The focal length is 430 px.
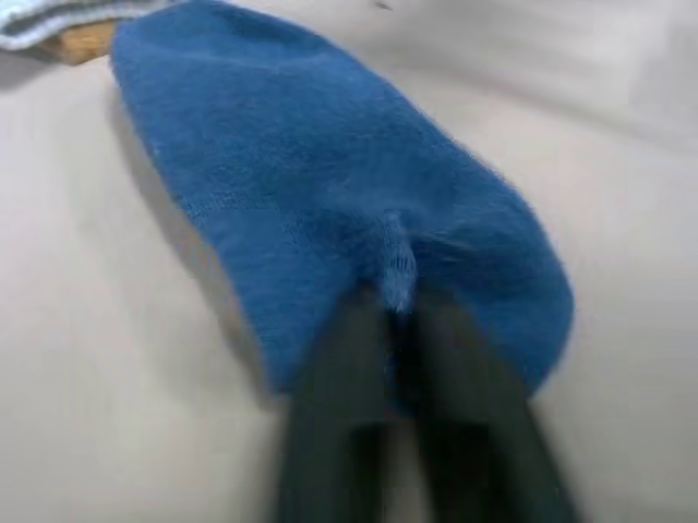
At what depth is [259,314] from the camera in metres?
0.092

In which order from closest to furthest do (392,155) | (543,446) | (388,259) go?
1. (543,446)
2. (388,259)
3. (392,155)

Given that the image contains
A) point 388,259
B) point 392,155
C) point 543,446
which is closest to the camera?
point 543,446

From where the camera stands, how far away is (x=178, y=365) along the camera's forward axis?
0.326 feet

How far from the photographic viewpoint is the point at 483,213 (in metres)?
0.105

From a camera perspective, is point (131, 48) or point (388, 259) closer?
point (388, 259)

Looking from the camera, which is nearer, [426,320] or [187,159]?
[426,320]

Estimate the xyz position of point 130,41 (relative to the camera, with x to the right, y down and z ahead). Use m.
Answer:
(-0.074, -0.076, 0.143)

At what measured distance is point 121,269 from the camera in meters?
0.115

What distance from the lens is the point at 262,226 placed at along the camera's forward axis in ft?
0.346

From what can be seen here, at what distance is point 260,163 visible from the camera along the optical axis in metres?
0.114

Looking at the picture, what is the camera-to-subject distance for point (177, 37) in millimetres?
148

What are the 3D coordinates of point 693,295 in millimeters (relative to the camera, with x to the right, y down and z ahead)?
(91, 8, 112)

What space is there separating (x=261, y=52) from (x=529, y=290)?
4.58 inches

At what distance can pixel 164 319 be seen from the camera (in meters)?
0.106

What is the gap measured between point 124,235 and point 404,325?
0.285 ft

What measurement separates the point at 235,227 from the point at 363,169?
0.037m

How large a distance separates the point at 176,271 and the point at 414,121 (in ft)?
0.255

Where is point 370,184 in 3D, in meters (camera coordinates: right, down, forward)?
(0.006, -0.021, 0.113)

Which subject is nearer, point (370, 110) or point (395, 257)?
point (395, 257)

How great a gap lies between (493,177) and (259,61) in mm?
83

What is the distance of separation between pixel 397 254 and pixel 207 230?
0.046 m

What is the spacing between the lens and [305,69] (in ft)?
0.432
